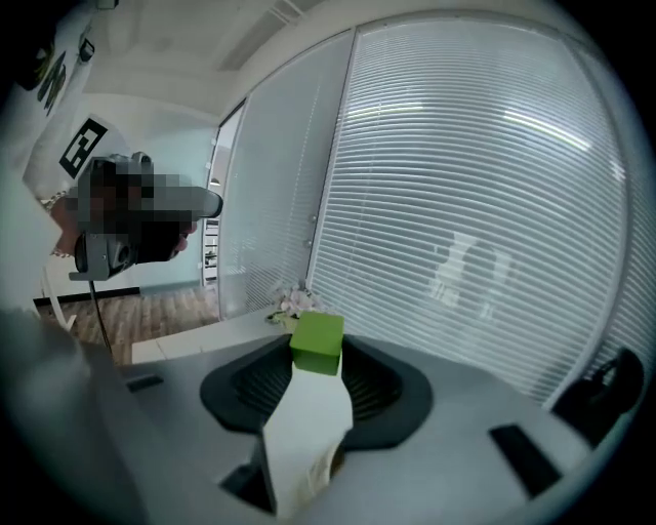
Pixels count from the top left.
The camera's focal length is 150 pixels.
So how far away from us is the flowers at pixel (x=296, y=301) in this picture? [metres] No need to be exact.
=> About 0.48 m.
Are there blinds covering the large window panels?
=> Yes, there are.
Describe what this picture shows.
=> A fisheye view of a white-walled room shows a green block by a white gripper-like piece above a dark object on a grey surface, with blinds behind and a person holding a device on the left.
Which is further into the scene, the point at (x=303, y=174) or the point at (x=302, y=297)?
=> The point at (x=303, y=174).
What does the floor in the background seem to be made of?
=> It seems to be made of wood or wood-look planks.
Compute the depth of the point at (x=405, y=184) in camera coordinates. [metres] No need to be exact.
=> About 0.39 m.
